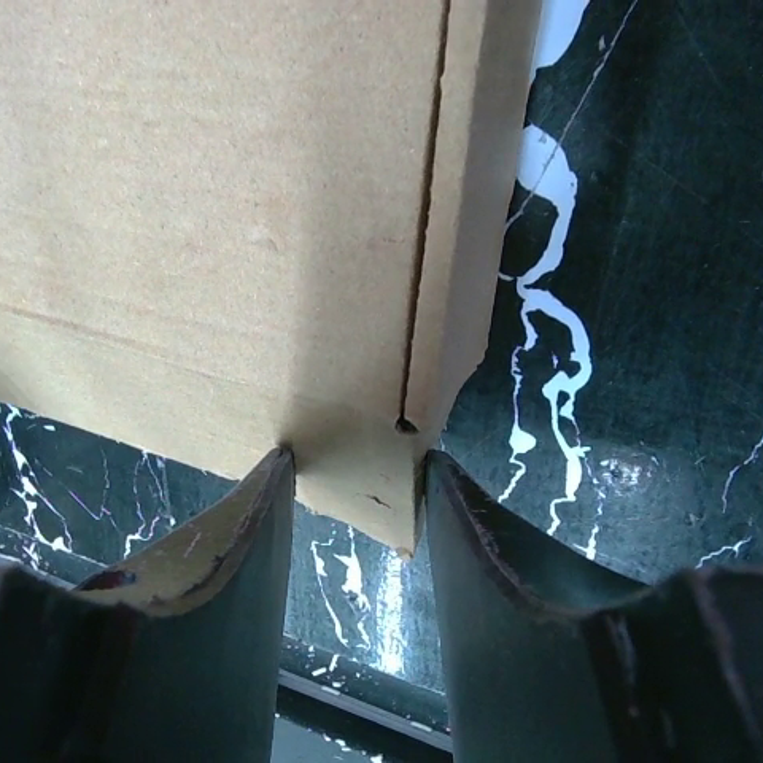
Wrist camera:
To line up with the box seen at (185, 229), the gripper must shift left.
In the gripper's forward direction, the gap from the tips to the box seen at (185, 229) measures 2 cm.
